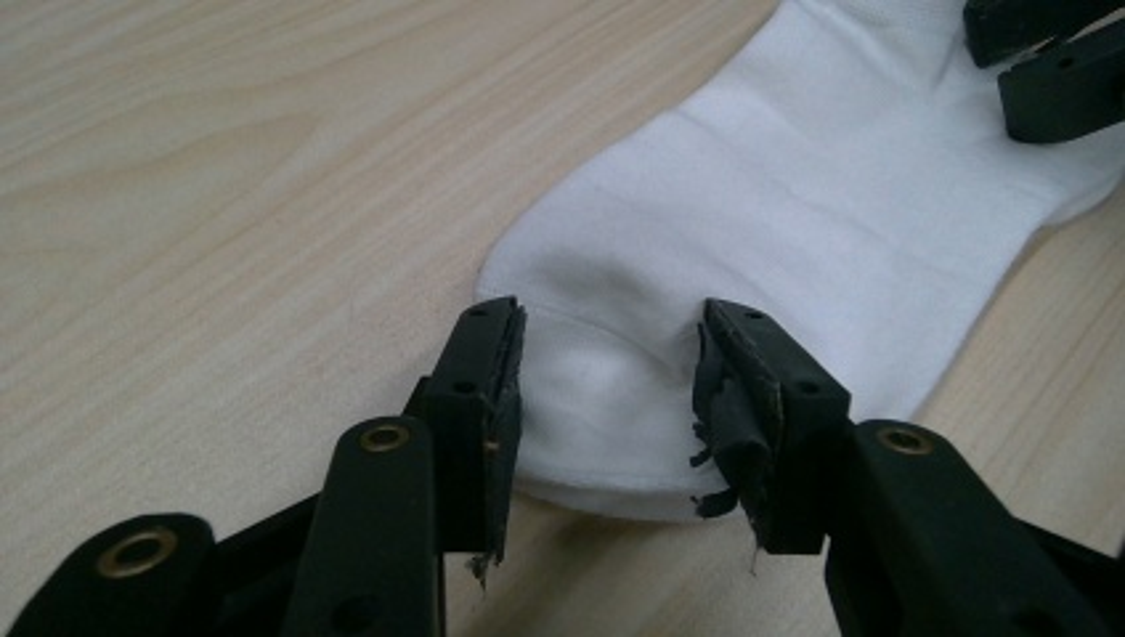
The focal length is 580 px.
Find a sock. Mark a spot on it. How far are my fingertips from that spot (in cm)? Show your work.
Where the fingertips would meet: at (614, 351), depth ≈ 11.2 cm
Sock: at (797, 211), depth ≈ 12.4 cm
Forward = object depth - fingertip depth = 12.4 - 11.2 = 1.2 cm
Right of the fingertips ≈ 4.1 cm
Down from the fingertips ≈ -3.0 cm
Straight-line distance = sqrt(forward^2 + right^2 + down^2) = sqrt(1.2^2 + 4.1^2 + (-3.0)^2) = 5.2 cm
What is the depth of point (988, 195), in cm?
13.3
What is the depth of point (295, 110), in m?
0.140
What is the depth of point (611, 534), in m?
0.097
